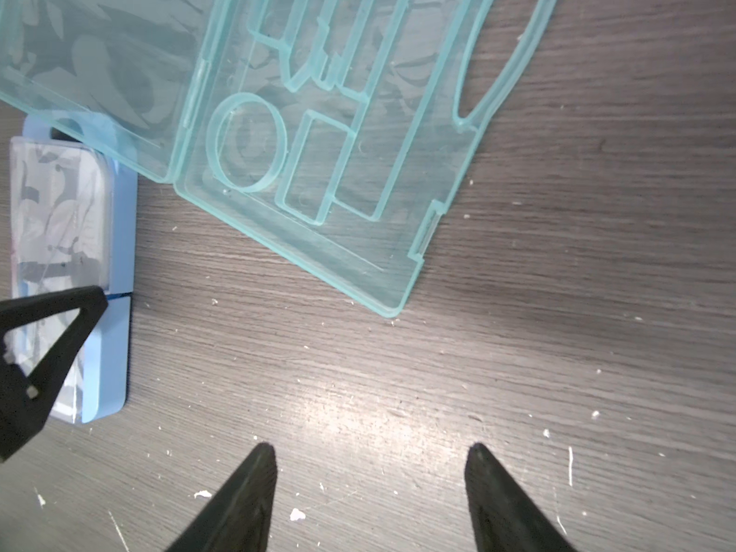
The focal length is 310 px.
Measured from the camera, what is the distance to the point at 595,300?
12.7cm

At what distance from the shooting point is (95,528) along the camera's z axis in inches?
10.81

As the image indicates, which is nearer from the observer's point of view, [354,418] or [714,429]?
[714,429]

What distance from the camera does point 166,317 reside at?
22.4 cm

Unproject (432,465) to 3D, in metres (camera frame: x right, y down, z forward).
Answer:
(0.033, 0.091, 0.158)

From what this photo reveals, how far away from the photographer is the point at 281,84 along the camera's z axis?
0.176m

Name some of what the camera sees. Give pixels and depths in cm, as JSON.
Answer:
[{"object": "open green case", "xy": [359, 249], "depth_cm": 16.6}, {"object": "tabletop", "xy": [578, 335], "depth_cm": 13.0}]

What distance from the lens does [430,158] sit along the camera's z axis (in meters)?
0.148

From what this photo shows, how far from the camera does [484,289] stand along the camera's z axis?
0.144 metres

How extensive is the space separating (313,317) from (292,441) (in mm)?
73

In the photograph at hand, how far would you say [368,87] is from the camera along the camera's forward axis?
0.517 feet

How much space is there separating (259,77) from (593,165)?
175 millimetres

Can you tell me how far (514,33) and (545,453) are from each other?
0.172 metres

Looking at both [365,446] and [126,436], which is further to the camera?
[126,436]

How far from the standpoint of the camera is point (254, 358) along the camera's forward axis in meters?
0.197

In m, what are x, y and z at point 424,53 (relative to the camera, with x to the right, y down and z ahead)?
(0.027, -0.097, 0.146)

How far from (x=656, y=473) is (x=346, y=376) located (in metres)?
0.141

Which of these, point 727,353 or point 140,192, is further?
point 140,192
